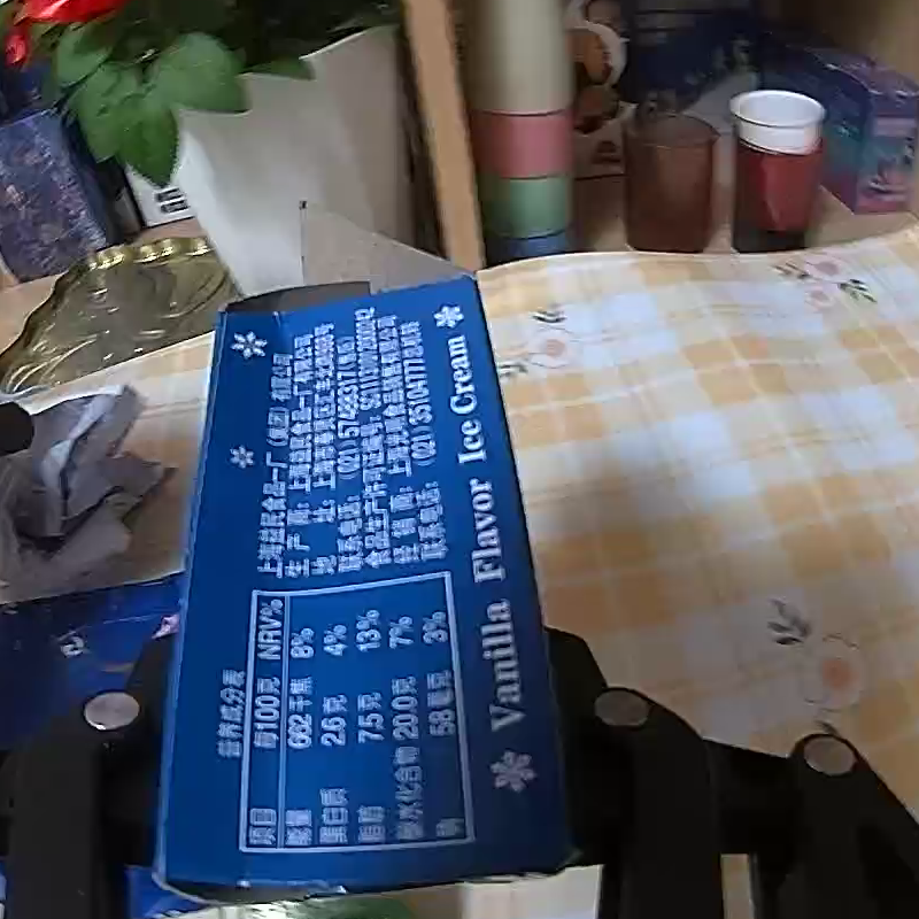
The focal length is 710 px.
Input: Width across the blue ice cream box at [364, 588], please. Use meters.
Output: Approximately 0.04 m.
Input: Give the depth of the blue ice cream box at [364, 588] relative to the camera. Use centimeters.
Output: About 9 cm.
